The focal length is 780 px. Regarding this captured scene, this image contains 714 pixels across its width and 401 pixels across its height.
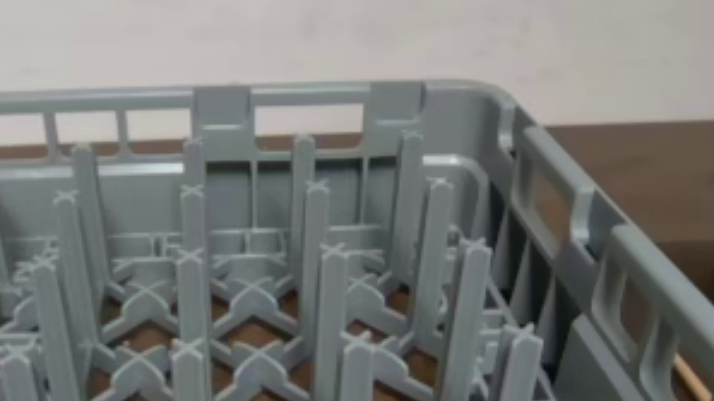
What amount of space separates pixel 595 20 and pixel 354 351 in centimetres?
44.9

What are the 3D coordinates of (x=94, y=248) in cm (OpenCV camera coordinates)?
(-14.2, 2.6, 40.9)

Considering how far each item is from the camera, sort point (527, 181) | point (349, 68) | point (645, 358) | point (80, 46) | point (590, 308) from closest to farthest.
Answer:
point (645, 358) < point (590, 308) < point (527, 181) < point (80, 46) < point (349, 68)

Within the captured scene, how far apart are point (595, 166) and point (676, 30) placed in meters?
0.137

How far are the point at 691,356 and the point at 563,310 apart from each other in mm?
88

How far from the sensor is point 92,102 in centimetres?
41.7

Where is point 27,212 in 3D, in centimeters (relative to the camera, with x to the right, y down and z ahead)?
(-18.6, 0.6, 42.0)

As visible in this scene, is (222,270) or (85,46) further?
(85,46)

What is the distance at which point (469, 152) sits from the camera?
0.440 meters

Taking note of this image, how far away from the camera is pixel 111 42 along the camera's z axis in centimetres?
56.0

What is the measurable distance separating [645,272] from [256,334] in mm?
174

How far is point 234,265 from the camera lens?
414 mm

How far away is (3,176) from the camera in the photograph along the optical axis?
0.416 metres

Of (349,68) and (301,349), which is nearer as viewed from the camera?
(301,349)

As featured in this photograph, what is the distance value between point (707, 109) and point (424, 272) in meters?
0.390

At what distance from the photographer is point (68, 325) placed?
11.40 inches

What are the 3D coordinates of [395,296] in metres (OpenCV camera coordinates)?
(0.019, 0.051, 0.413)

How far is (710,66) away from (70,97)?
486 mm

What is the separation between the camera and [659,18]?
0.629m

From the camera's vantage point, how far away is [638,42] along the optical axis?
0.633 meters

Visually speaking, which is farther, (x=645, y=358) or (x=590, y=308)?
(x=590, y=308)

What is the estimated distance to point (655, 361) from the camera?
277 millimetres

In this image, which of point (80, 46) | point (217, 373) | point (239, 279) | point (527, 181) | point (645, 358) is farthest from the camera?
point (80, 46)
